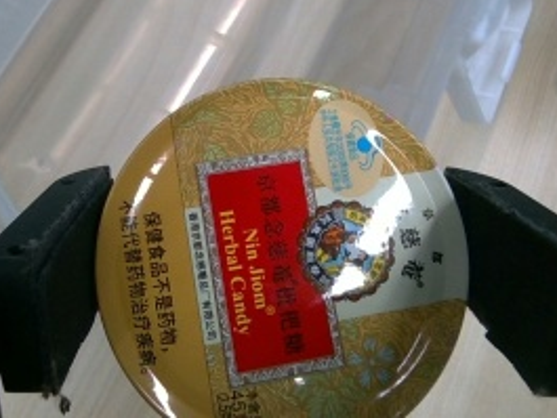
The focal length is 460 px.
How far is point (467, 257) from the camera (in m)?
0.081
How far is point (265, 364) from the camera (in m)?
0.077
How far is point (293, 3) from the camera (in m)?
0.271
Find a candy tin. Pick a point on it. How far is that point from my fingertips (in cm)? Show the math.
Where the fingertips would meet: pixel (274, 196), depth: about 11.4 cm
Candy tin: pixel (282, 257), depth: about 7.9 cm
Ahead = object depth - fingertip depth = 7.9 - 11.4 = -3.5 cm
Right of the fingertips: about -0.1 cm
Down from the fingertips: about 0.8 cm
Total distance = sqrt(ahead^2 + right^2 + down^2) = sqrt((-3.5)^2 + (-0.1)^2 + 0.8^2) = 3.6 cm
